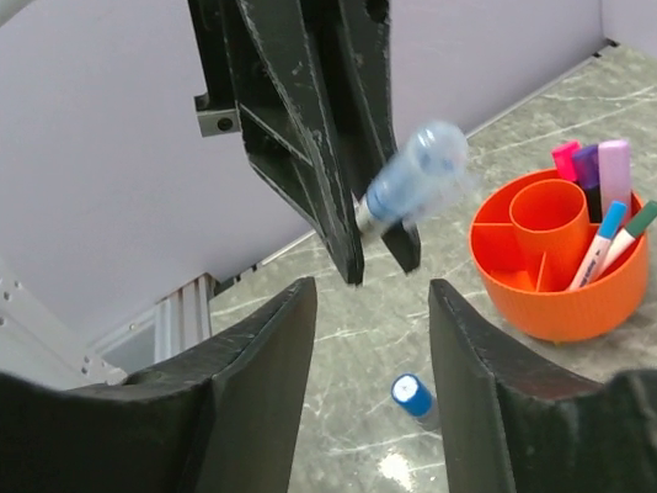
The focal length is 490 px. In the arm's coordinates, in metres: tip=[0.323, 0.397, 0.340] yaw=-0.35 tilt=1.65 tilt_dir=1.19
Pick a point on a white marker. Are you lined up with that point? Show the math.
White marker: at (589, 269)
Going straight down, the gripper lands at: (369, 290)
Gap right in the image ≈ 0.081 m
Gap up in the image ≈ 0.167 m
Image right, in the arm's axes = (cos(yaw), sin(yaw)) = (cos(-0.35), sin(-0.35)) = (0.939, -0.343)
Image up, in the arm's axes = (-sin(yaw), cos(yaw)) = (0.343, 0.939)
Move = gap right × image right + gap up × image up = 0.081 × (0.939, -0.343) + 0.167 × (0.343, 0.939) = (0.133, 0.129) m
Target = tip + move = (0.323, 0.397) + (0.133, 0.129) = (0.456, 0.526) m
Distance to move = √(0.133² + 0.129²) = 0.185 m
Lined up (within 0.02 m)? 0.185 ≥ 0.02, so no
